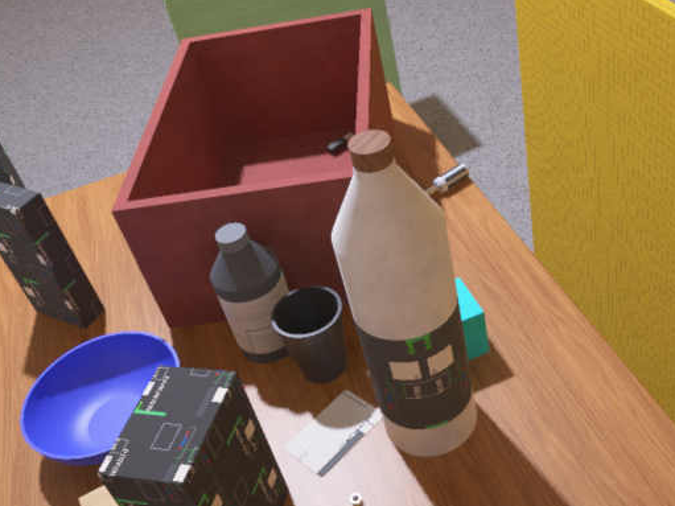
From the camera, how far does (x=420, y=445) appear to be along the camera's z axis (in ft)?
2.373

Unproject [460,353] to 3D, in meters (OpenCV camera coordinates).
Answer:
(0.103, 0.084, 0.676)

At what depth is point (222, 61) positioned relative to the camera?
1123 mm

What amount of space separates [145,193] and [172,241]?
0.073 meters

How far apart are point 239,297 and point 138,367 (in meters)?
0.158

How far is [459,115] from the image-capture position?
2.490 metres

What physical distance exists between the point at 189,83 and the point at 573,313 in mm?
581

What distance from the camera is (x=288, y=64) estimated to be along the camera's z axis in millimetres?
1121

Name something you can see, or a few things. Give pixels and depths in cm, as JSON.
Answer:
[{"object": "card", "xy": [333, 432], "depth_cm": 77.5}, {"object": "cup", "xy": [307, 316], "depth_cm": 83.6}, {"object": "screwdriver", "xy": [449, 180], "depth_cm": 101.2}, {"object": "bottle", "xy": [248, 292], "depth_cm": 80.0}]

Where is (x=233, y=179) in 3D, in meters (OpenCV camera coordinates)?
(-0.144, -0.103, 1.141)

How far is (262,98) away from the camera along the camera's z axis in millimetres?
1158

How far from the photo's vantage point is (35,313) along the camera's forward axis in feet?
3.318

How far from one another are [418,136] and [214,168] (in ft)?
0.935

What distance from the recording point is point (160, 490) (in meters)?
0.579

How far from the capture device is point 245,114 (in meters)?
1.176
